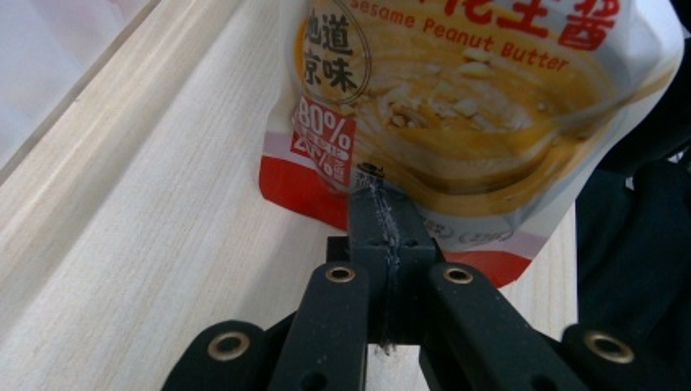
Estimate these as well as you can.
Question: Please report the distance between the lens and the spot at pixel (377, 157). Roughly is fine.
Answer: 9 cm, roughly.

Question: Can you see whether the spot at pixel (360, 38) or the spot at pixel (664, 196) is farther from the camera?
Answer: The spot at pixel (664, 196) is more distant.

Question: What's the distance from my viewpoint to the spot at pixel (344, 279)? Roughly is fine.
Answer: I'd estimate 6 cm.

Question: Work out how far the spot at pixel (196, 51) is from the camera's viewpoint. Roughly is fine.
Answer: It's roughly 15 cm from the lens.

